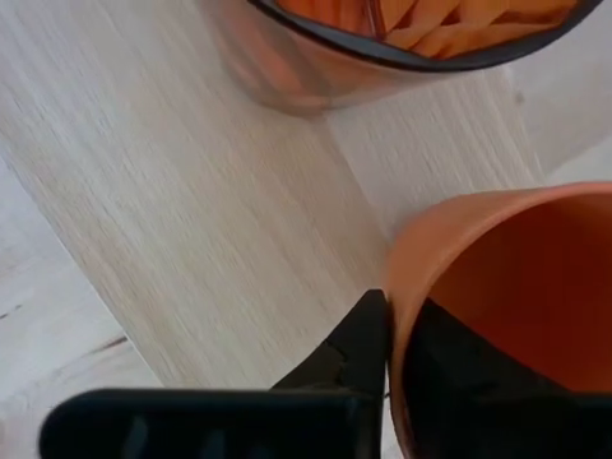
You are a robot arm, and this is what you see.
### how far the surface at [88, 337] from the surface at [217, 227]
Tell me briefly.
~94 mm

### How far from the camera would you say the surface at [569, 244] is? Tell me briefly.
About 123 mm.

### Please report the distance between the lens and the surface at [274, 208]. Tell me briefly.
176 mm or so.

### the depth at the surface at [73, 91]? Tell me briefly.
About 158 mm from the camera.

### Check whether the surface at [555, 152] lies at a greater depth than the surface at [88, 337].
yes

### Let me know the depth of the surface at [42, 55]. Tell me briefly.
It's roughly 155 mm from the lens.

